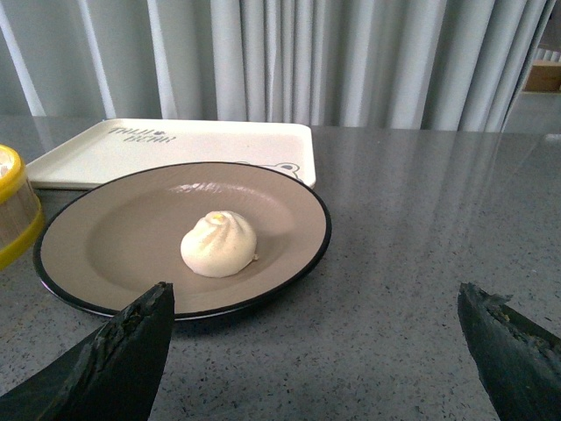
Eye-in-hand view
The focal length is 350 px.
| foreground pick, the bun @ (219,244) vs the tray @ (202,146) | bun |
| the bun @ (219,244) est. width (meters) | 0.055 |
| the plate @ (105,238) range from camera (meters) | 0.289 |
